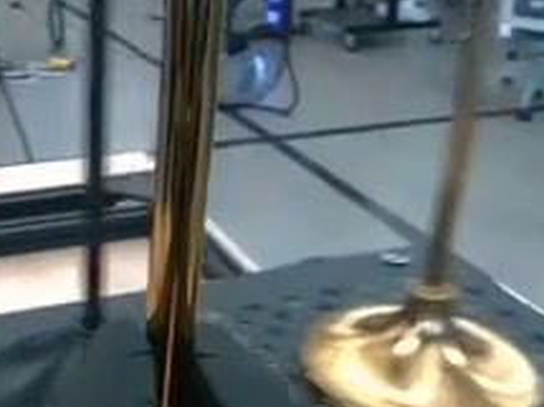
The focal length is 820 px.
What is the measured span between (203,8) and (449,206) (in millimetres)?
157

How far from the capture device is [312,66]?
4.20m

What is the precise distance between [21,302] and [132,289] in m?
0.07

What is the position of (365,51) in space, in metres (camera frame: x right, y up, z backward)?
(0.462, 0.800, -4.572)

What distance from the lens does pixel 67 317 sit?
0.875 ft

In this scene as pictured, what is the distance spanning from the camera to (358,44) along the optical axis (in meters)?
4.68

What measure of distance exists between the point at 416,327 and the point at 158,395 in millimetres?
171

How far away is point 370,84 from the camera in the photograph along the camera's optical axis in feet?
13.05

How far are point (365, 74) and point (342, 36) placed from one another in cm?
51.7

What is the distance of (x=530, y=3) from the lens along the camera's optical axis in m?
3.73

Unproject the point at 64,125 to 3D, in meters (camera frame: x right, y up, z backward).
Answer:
(-0.825, 0.314, -3.199)

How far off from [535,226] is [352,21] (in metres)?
2.15

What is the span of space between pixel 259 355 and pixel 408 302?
47mm

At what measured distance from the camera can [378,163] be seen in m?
3.10

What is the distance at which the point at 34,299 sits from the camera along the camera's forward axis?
1.731 feet

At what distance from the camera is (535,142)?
3393mm

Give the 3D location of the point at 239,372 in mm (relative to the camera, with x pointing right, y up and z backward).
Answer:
(-4, -18, -88)

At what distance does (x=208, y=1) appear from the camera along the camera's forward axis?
92 mm
